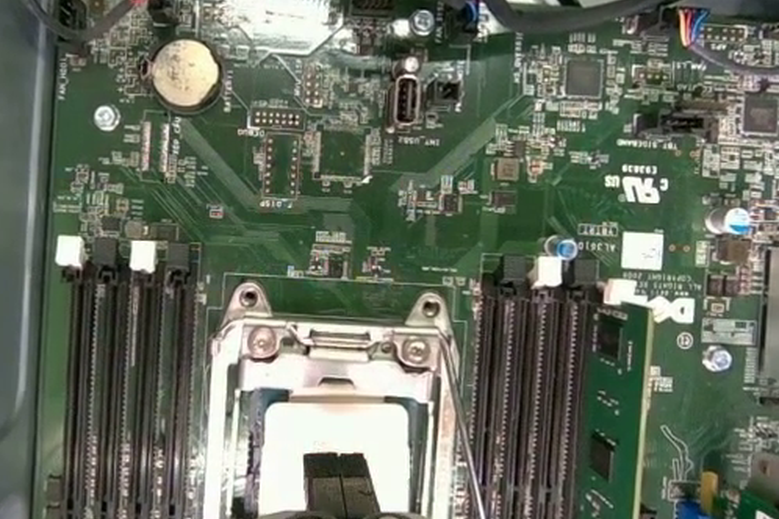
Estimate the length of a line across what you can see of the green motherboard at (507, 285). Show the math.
Real span ~ 22.4 cm
Edges: (48, 285), (766, 286)
Apparent span = sqrt((766 - 48)**2 + (286 - 285)**2) = 718 px
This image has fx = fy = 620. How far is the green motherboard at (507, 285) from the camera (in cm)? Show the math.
Distance from the camera = focal length * real span / apparent span = 620 * 22.4 / 718 = 19.3 cm
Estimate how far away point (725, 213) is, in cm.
18.7
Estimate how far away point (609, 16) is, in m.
0.184
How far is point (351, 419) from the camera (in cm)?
18.3
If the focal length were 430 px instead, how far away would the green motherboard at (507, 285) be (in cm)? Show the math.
Distance from the camera = focal length * real span / apparent span = 430 * 22.4 / 718 = 13.4 cm
